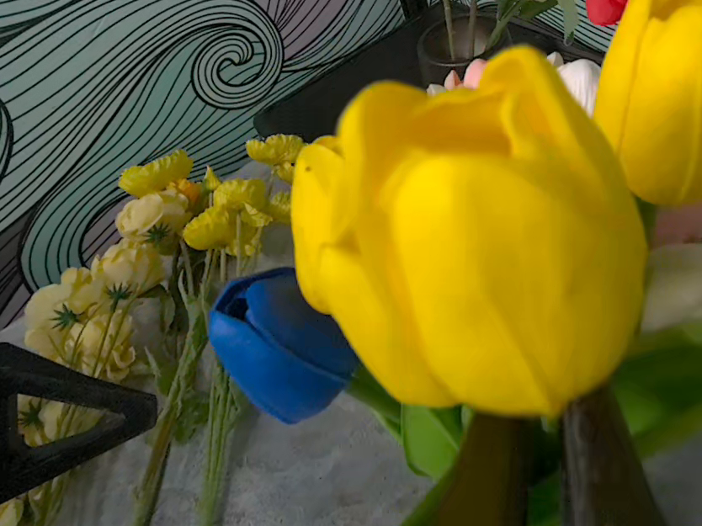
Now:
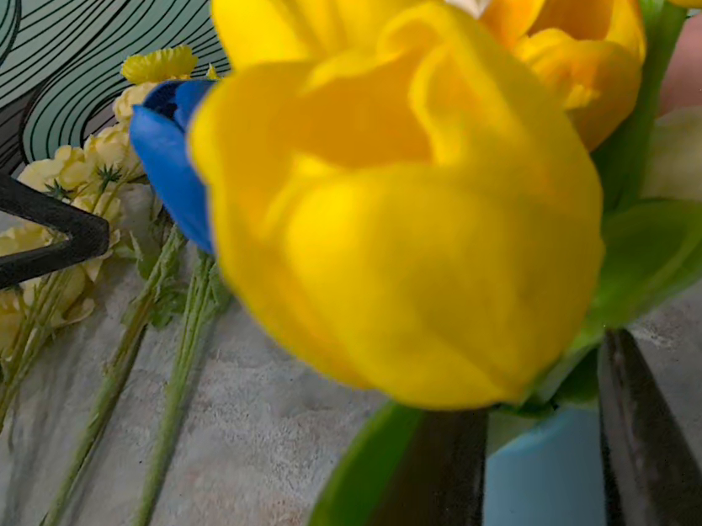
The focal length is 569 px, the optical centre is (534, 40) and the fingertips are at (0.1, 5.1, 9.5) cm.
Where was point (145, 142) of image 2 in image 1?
[222, 343]
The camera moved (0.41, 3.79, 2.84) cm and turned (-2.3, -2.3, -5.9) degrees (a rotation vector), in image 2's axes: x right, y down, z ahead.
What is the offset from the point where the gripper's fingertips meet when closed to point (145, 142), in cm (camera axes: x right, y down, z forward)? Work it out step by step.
In image 1: (222, 343)
Lens distortion: small, but non-square pixels can throw off triangulation
Estimated depth ≈ 12.3 cm
Right of the camera = (x - centre x) * depth / focal length = (145 - 534) * 12.3 / 569 = -8.4 cm
Down from the camera = (y - centre y) * depth / focal length = (142 - 40) * 12.3 / 569 = 2.2 cm
From the fingertips = (right, down, depth) - fingertips = (-8.4, 2.2, 12.3) - (0.1, 5.1, 9.5) = (-8.5, -2.9, 2.8) cm
Between the fingers? no
